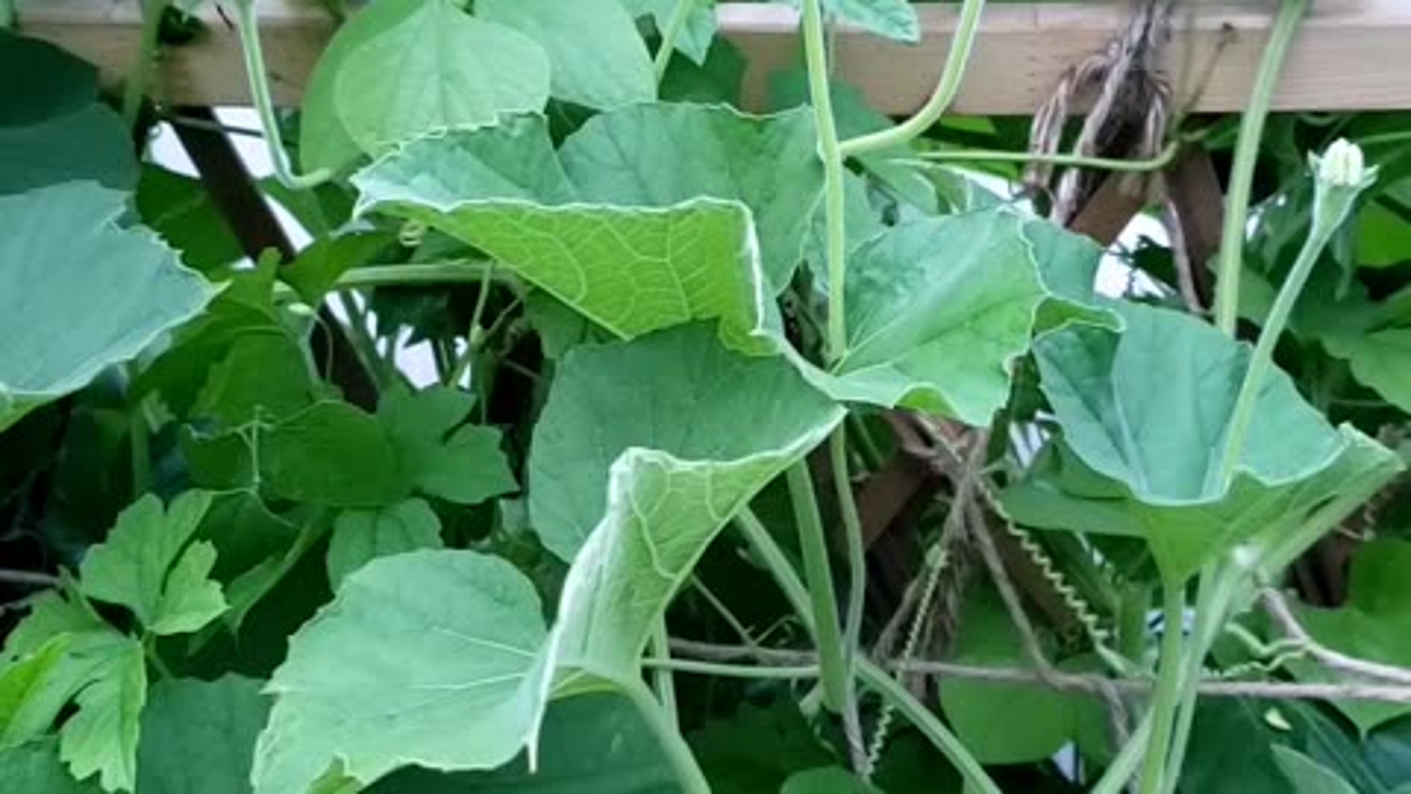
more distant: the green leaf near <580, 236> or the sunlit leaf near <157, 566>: sunlit leaf
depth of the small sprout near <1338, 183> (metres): 1.14
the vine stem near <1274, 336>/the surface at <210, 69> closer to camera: vine stem near <1274, 336>
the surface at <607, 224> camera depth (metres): 1.13
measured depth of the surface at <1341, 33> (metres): 1.45
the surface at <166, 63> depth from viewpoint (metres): 1.52
